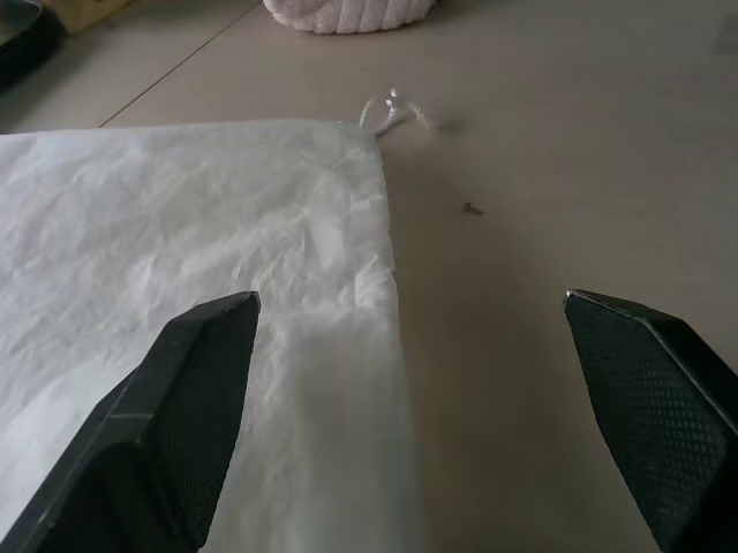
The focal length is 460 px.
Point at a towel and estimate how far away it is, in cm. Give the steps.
Location: (318, 16)
Edge pixels: (273, 16), (424, 16)
Size in pixels = 424 - 273 = 151 px
Real size: about 9.1 cm
Distance = focal length * real size / size in pixels = 460 * 9.1 / 151 = 27.7 cm
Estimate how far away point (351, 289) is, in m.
0.131
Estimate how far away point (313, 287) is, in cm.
13.2
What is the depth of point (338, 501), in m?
0.093
